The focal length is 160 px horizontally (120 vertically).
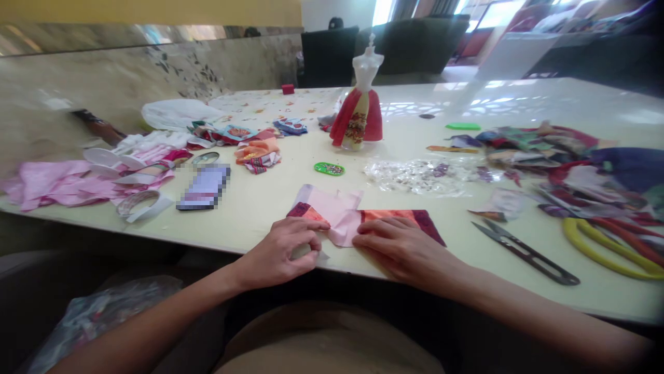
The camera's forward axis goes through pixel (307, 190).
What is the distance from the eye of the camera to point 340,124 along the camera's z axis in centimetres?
40.0

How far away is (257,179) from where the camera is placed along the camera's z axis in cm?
40.4

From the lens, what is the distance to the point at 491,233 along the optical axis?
25.5 cm

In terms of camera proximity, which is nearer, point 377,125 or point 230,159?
point 377,125

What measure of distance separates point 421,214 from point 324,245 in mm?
185

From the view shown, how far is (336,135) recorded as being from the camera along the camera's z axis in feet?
1.39

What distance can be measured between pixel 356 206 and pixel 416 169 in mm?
203

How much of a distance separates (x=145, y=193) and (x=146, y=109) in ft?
1.71

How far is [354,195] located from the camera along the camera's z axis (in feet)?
1.09

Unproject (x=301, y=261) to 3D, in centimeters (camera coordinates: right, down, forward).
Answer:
(-0.7, 11.6, 19.9)

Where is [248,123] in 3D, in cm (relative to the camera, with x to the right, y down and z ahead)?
(-24.1, -36.5, 66.8)

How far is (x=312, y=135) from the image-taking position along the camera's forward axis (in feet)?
1.78

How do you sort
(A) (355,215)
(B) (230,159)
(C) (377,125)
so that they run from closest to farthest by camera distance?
1. (A) (355,215)
2. (C) (377,125)
3. (B) (230,159)

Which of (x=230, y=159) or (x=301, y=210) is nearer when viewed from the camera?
(x=301, y=210)

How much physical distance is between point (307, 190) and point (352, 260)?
19.1 cm

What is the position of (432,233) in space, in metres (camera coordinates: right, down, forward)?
(0.203, 0.093, 0.262)

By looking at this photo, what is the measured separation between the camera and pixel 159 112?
24.60 inches

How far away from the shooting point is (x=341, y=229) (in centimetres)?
27.3

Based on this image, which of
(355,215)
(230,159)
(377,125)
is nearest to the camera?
(355,215)

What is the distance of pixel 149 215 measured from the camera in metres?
0.34

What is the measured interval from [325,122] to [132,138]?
694mm

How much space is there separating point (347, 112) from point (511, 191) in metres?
0.40
